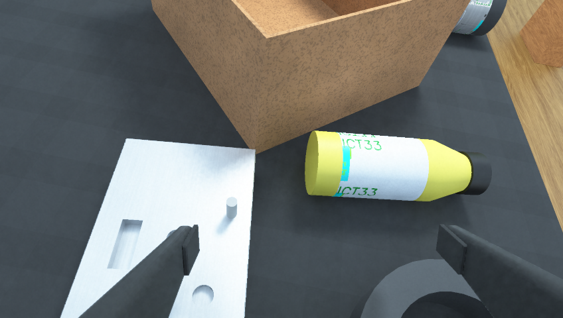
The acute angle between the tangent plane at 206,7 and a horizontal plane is 90°.
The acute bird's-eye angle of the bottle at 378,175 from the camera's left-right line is 1°.
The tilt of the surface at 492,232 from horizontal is 0°.
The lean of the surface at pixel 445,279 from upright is 90°.
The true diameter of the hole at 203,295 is 0.4 inches.
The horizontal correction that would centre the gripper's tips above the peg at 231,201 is 1.8 inches.
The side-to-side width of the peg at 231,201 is 0.2 inches.
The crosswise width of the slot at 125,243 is 0.4 inches.
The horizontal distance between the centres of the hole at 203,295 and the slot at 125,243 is 1.9 inches.
